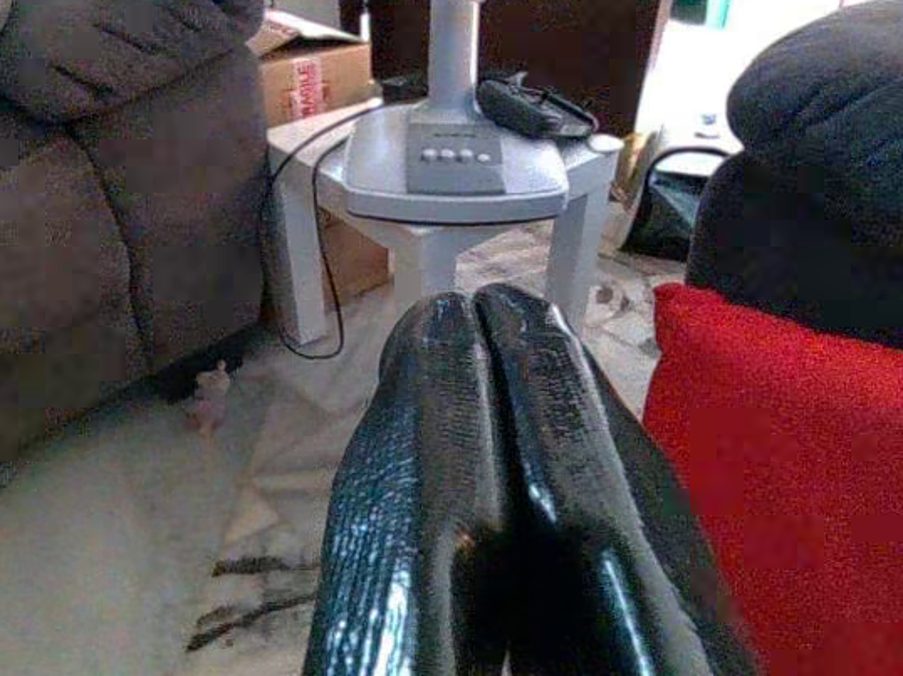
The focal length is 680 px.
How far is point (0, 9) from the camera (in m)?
0.625
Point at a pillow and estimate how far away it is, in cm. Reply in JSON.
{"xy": [121, 9], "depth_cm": 63.0}
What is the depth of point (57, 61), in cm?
61.1
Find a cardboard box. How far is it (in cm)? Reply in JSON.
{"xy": [314, 64], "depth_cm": 91.7}
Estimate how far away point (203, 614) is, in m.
0.698
